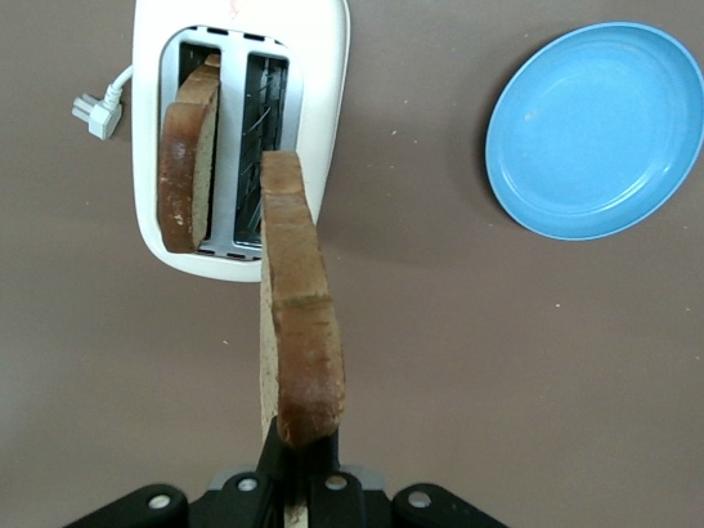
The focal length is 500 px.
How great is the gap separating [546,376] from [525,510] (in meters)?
0.234

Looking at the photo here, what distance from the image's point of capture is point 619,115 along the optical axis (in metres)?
0.462

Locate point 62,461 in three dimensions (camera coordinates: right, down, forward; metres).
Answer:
(-0.390, 0.266, 0.657)

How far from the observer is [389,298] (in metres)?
0.554

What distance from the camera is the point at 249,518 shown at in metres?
0.102

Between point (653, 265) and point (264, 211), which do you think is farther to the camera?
point (653, 265)

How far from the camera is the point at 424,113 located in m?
0.467

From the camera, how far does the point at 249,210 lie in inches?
13.94

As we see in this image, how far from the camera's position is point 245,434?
63.9 centimetres

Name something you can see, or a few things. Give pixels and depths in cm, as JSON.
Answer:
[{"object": "blue plate", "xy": [596, 132], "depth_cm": 46.9}, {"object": "white toaster", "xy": [317, 57], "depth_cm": 29.7}, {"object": "brown toast slice", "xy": [299, 301], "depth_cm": 12.8}]

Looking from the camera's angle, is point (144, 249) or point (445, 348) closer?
point (144, 249)

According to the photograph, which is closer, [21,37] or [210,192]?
[210,192]

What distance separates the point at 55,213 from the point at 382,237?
0.340 metres

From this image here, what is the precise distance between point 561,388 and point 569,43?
39.3 centimetres

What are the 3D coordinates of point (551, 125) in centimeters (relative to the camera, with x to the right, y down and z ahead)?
(18.5, -12.9, 46.5)

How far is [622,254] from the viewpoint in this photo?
536 millimetres

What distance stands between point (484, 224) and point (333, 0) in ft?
0.964

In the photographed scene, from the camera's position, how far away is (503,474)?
0.676m
